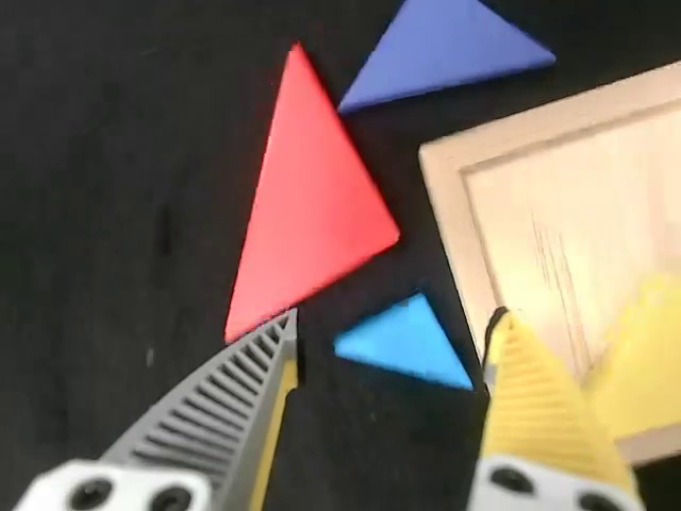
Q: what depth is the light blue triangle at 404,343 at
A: About 15.0 cm.
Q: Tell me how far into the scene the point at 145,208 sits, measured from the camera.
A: About 15.9 cm.
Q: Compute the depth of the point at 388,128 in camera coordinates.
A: About 15.0 cm.
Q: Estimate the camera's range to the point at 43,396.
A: About 17.2 cm.
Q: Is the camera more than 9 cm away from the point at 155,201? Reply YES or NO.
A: YES.
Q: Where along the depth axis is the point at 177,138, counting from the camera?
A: About 15.5 cm.
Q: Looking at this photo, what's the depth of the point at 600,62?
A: About 14.3 cm.
